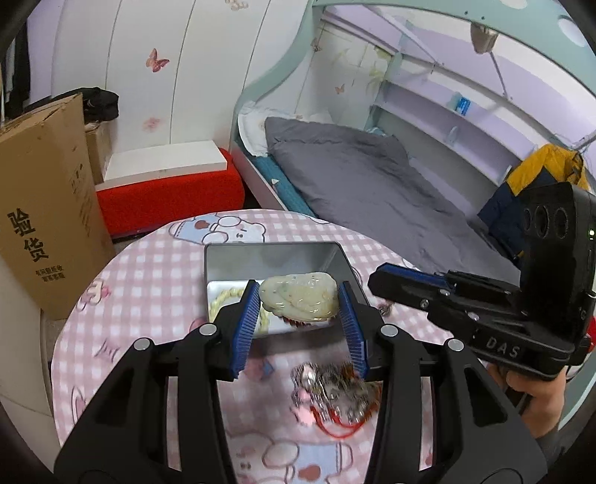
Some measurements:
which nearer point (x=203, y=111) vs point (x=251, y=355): point (x=251, y=355)
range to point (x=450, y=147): 120.5 cm
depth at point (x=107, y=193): 74.5 cm
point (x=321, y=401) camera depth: 17.6 cm
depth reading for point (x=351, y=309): 9.5 cm
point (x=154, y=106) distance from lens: 90.4 cm
